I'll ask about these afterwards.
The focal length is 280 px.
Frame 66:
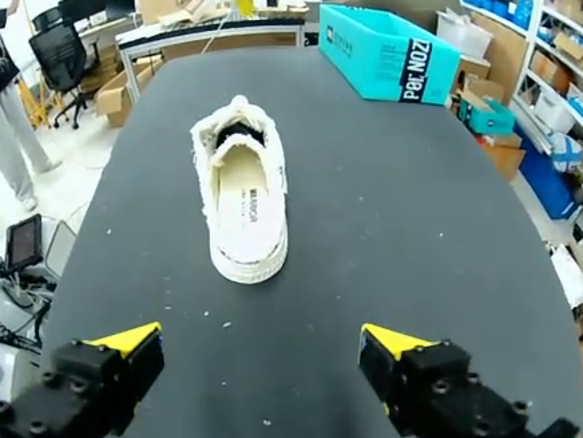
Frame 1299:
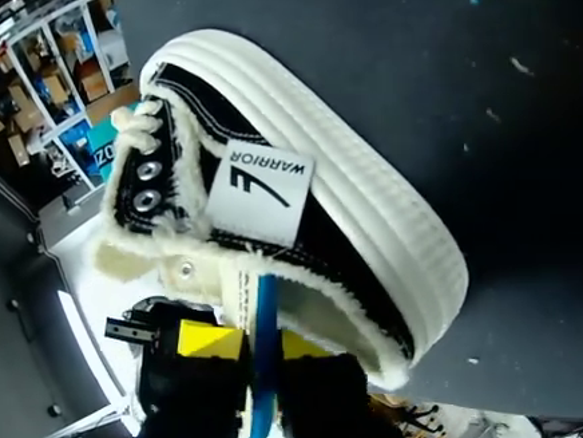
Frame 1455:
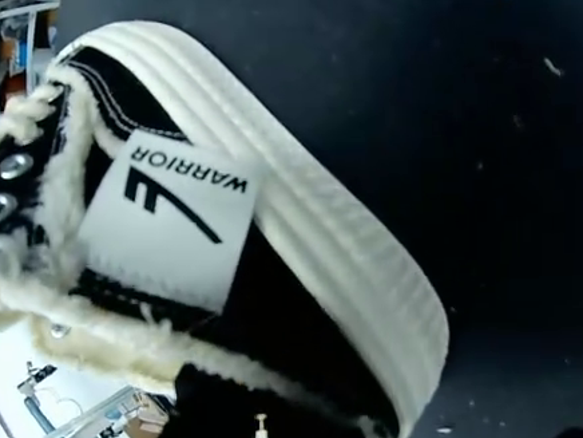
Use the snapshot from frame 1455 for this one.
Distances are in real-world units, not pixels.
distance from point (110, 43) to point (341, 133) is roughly 0.103 m
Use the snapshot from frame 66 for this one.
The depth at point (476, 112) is 1.361 m.
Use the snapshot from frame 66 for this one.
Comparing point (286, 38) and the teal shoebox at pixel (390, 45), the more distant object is point (286, 38).
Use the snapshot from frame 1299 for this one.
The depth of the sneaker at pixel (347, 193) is 0.098 m.
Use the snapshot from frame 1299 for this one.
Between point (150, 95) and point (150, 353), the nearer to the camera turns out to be point (150, 95).
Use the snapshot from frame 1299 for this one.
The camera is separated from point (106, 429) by 2.071 m.
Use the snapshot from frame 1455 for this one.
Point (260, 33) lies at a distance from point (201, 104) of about 0.034 m.
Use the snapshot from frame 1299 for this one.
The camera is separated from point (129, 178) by 0.107 m.
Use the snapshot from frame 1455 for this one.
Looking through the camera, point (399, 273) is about 0.071 m away.
